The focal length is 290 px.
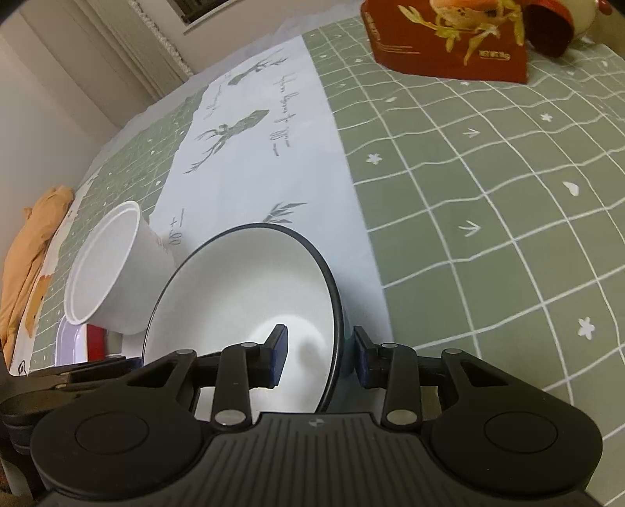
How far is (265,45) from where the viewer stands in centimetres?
70.8

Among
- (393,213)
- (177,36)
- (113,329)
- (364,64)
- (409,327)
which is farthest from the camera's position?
(177,36)

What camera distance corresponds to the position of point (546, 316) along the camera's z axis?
0.432ft

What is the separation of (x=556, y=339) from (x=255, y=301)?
183 millimetres

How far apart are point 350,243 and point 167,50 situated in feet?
7.16

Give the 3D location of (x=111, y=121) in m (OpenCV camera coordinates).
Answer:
(-1.364, -0.935, 1.412)

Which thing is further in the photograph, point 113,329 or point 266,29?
point 266,29

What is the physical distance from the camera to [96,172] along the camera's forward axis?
34.08 inches

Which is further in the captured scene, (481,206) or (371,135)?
(371,135)

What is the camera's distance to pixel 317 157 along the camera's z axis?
28.9cm

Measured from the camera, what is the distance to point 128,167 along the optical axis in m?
0.62

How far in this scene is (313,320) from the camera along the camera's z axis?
155 millimetres

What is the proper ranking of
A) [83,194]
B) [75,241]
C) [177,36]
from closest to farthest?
1. [75,241]
2. [83,194]
3. [177,36]

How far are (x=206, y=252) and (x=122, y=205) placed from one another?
8.35 inches

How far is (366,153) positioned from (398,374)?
23.3 cm

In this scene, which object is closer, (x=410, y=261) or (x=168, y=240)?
(x=410, y=261)

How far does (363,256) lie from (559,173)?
18.3 centimetres

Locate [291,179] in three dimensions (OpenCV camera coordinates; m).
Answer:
(-0.025, -0.083, 0.286)

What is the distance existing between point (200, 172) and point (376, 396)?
38.2 centimetres

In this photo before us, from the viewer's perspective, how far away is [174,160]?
1.552 feet

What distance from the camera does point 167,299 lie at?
0.15 meters

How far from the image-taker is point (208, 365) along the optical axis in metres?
0.09

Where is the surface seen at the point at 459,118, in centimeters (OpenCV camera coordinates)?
(14.4, -14.5, 24.2)
